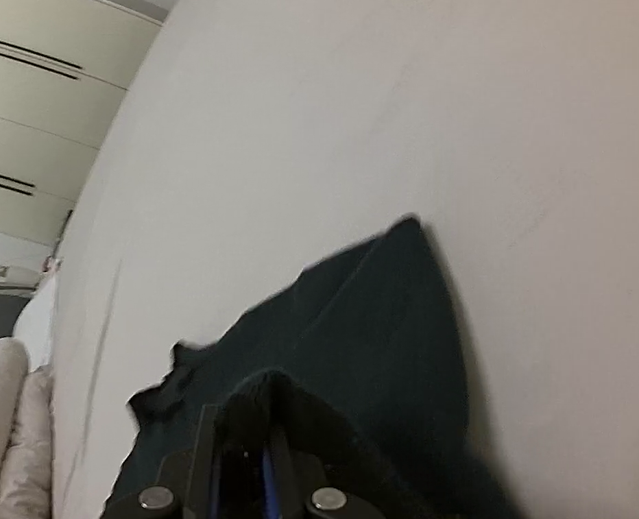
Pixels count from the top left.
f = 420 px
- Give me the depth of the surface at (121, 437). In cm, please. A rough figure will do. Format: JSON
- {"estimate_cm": 45}
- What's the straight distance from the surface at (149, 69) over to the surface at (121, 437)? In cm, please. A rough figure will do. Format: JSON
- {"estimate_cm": 100}
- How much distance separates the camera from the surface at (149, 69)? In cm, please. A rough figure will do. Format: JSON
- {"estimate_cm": 104}
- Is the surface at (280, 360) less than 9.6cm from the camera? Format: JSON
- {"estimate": false}
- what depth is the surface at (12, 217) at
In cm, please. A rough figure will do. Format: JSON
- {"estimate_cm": 208}
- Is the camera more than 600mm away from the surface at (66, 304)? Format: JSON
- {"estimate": true}
